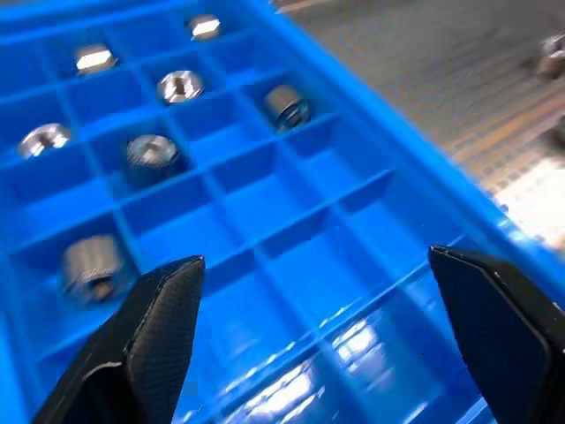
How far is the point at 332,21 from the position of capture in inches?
14.23

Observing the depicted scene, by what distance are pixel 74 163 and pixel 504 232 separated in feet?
0.776

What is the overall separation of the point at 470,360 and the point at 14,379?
0.139 m

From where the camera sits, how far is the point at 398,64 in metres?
0.333

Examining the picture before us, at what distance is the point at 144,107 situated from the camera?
25.7cm

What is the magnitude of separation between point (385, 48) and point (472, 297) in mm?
330

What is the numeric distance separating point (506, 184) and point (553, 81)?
0.574 ft

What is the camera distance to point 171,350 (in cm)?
7.6

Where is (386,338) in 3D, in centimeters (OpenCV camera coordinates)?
(5.6, 6.7, 18.6)

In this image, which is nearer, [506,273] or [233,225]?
[506,273]

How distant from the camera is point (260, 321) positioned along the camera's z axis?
185mm

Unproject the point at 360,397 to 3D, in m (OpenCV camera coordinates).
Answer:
(0.035, 0.081, 0.153)

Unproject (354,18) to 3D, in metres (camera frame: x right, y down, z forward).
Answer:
(0.078, -0.211, 0.370)

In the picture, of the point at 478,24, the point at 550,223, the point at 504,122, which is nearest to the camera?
the point at 550,223

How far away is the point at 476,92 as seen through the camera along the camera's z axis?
1.059 feet

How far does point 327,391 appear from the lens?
0.168m

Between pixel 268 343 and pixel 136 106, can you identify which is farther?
pixel 136 106

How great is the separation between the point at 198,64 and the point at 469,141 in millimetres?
224

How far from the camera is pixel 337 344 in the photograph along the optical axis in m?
0.182

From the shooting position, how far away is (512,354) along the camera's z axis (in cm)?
6.8

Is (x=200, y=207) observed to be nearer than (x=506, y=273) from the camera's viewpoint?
No

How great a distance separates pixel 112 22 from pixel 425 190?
0.791ft

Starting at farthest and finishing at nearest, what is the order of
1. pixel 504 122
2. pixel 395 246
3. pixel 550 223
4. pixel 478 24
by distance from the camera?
pixel 478 24, pixel 504 122, pixel 550 223, pixel 395 246
